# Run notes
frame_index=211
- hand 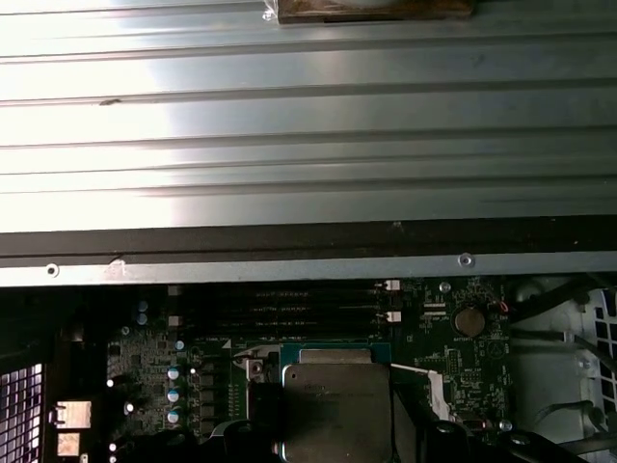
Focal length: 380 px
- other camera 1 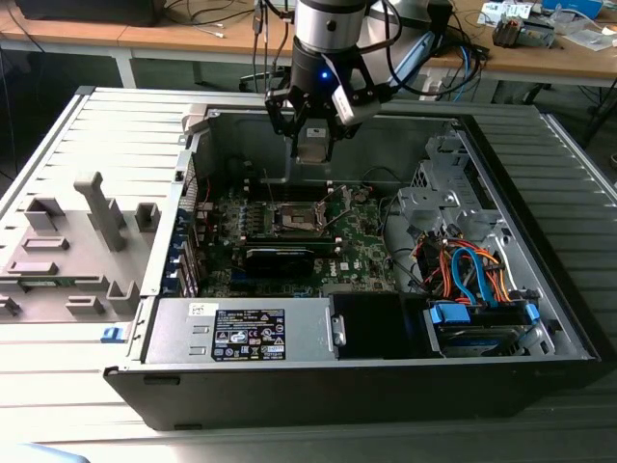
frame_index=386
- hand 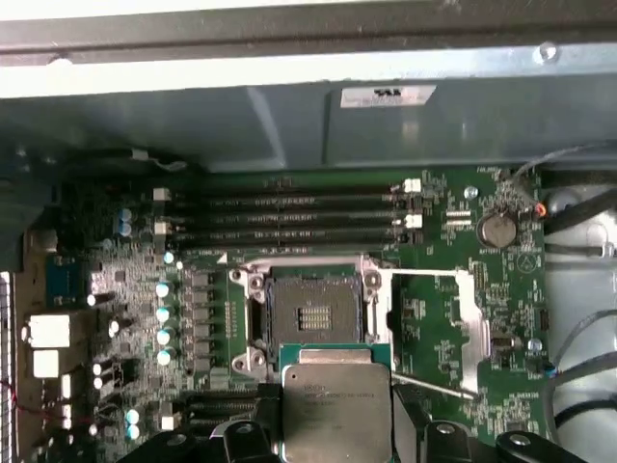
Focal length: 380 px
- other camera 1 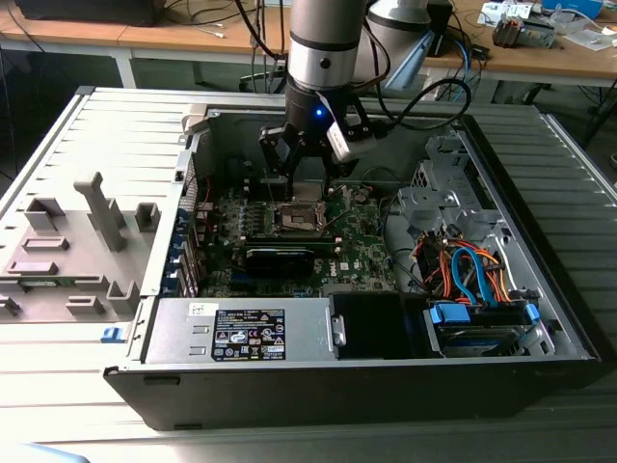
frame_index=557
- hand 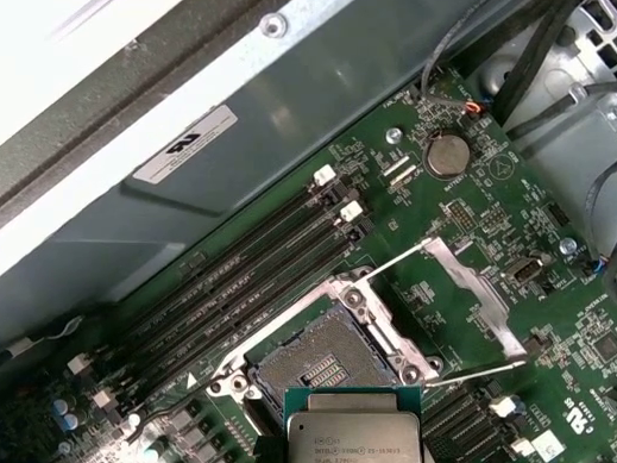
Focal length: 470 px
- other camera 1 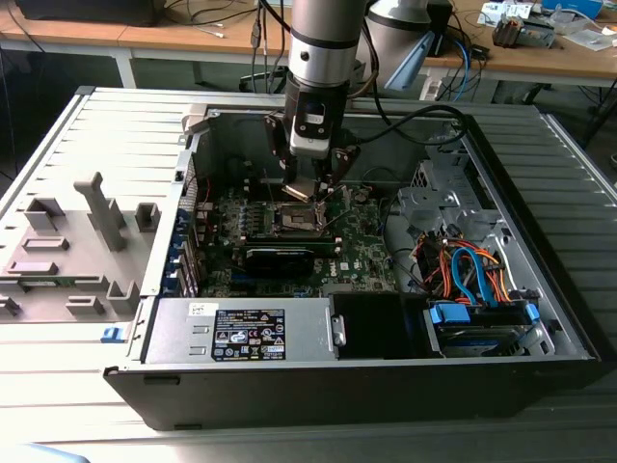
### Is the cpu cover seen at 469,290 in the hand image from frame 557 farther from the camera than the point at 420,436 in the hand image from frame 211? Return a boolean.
true

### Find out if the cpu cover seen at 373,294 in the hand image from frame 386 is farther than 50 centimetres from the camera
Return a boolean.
false

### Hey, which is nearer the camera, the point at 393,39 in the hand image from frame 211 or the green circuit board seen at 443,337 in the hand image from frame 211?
green circuit board seen at 443,337 in the hand image from frame 211

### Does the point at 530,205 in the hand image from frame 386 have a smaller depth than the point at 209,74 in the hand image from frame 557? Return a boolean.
false

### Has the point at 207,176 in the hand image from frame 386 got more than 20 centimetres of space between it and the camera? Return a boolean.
true

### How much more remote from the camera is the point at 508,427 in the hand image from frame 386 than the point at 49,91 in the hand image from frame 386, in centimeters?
13.9

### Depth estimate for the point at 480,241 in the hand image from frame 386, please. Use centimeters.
23.4

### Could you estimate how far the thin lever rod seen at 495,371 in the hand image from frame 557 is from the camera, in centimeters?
22.2

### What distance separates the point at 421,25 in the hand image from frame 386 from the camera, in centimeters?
8.8

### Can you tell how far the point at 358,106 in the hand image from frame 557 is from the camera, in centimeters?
22.3

